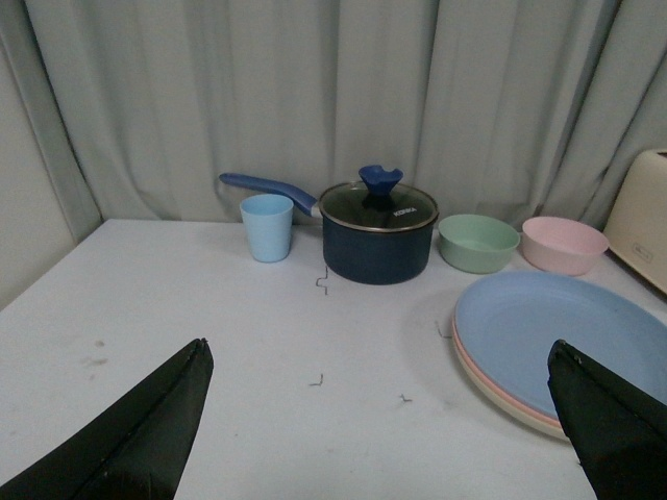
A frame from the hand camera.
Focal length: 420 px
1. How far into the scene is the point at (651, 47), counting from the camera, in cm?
52.7 cm
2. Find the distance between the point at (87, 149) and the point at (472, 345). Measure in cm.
62.9 cm
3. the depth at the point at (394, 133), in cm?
60.5 cm
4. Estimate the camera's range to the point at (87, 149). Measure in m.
0.645 m
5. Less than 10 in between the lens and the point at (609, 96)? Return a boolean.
false
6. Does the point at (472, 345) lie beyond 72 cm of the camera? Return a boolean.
false
